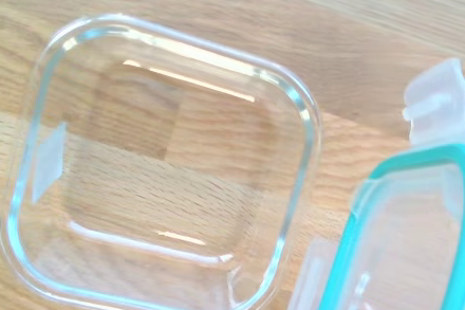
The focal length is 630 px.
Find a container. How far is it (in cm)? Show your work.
Pixel: (162, 171)
Opposite edges: (24, 143), (302, 206)
Span in pixels = √((302 − 24)² + (206 − 143)²) = 285 px
True span ≈ 14.7 cm
Distance from the camera = focal length × true span ÷ span in pixels = 630 × 14.7 ÷ 285 = 32.5 cm
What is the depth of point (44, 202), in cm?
32.8
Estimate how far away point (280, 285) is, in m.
0.358
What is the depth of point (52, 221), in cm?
33.0
